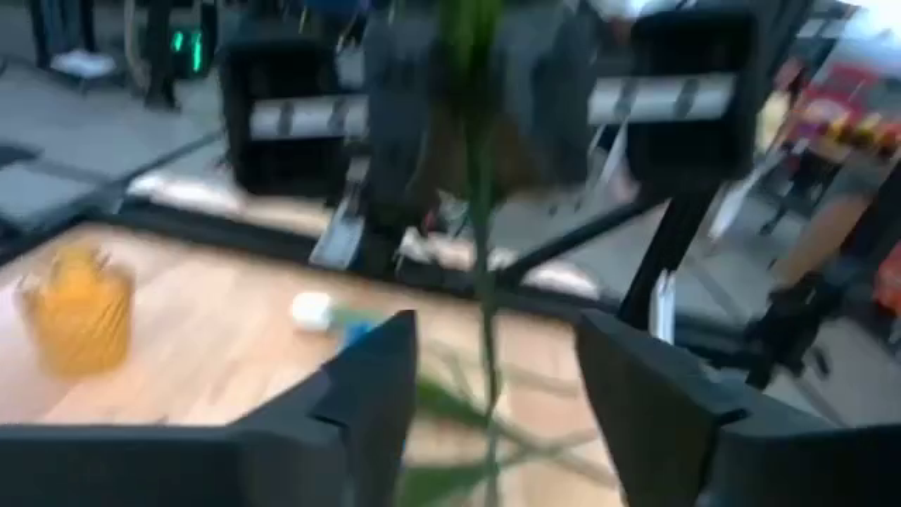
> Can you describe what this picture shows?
A blurry view over a light wooden tabletop shows a green stem with leaves between two dark jaws, a yellow object to the left, and a black frame in a cluttered room behind.
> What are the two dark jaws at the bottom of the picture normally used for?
Gripping
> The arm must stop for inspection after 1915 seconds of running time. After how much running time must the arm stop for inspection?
The arm must stop after 1915 seconds.
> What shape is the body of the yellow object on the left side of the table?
Cylindrical
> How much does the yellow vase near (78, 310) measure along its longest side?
close to 10.8 cm
